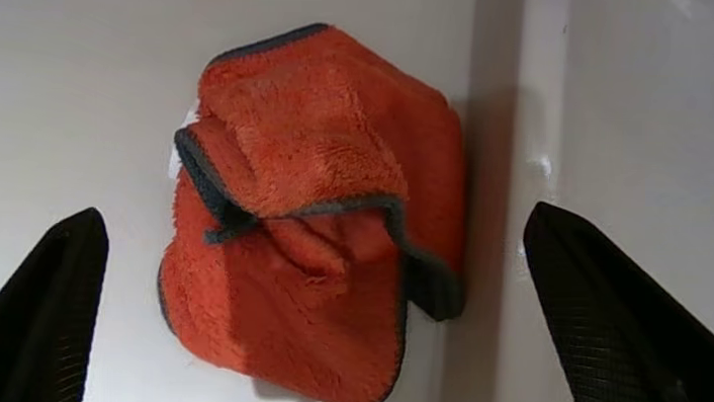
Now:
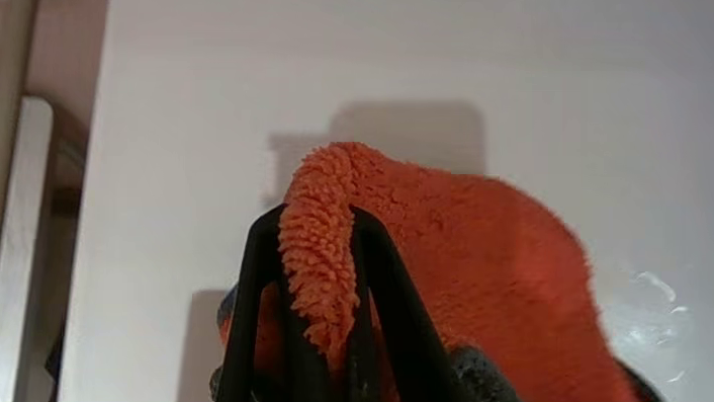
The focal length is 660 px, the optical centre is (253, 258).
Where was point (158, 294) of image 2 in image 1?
[27, 80]
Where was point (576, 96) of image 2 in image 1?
out of view
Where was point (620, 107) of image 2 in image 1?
out of view
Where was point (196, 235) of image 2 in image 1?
[58, 41]
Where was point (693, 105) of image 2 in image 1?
out of view
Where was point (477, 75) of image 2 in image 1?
out of view
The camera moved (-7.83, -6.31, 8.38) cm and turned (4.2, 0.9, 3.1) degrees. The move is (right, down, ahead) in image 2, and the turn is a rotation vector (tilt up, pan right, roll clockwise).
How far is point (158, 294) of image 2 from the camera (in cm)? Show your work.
Match in image 1: (27, 80)
Lens distortion: small
Without the rotation = (27, 80) rotated by (-4.2, -0.9, -3.1) degrees = (11, 143)
Shift in y = 143 − 294 = -151 px
Pixels from centre = 143 − 258 = -115 px
Depth = (focal length × move down − pixels from centre × move ahead) / shift = (660 × (-6.31) − (-115) × 8.38) / (-151) = (-4164.6 − (-963.7)) / (-151) = -3200.9 / (-151) = 21.2 cm
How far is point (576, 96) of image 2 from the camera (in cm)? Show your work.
Match in image 1: out of view, so can't triangulate
Estimated depth ≈ 22.1 cm
